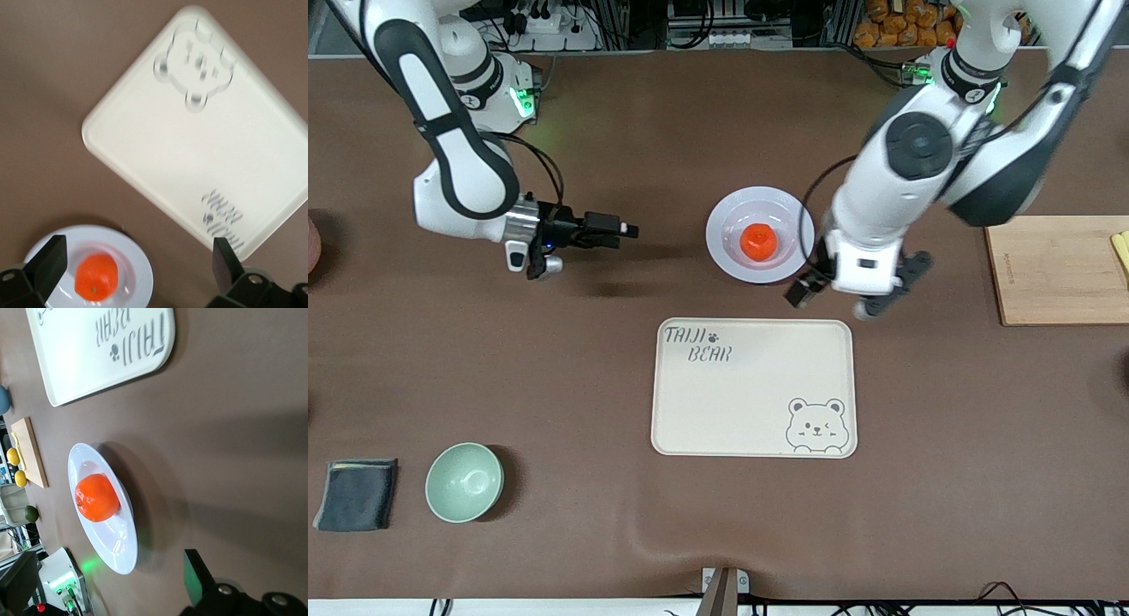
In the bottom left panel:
Which direction, left or right, aligns the end effector with the orange at <95, 498>? -> left
How far forward is the plate at <117, 549>, measured from the fingertips along where the gripper points? -> roughly 23.3 cm
Quick check: fingertips to the orange at <95, 498>, along the approach axis, how far? -> roughly 19.6 cm
